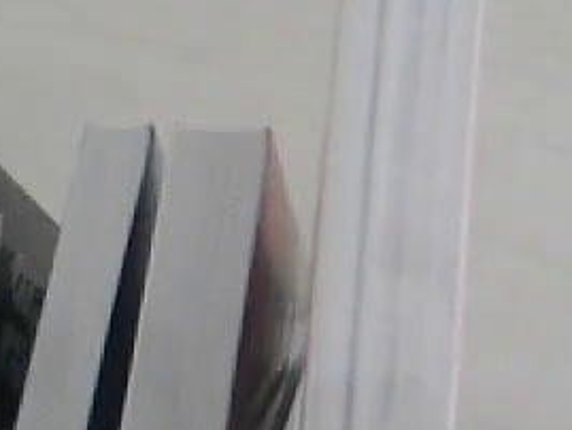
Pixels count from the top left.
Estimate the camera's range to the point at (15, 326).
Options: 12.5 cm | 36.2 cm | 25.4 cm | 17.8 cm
25.4 cm
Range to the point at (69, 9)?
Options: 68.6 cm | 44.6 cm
44.6 cm
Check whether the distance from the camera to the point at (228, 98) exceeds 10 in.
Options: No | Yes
Yes
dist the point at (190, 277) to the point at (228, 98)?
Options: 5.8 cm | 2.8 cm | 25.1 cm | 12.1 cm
25.1 cm
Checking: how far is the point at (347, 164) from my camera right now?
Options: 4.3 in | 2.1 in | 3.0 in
4.3 in
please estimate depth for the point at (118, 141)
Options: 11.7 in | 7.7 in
7.7 in
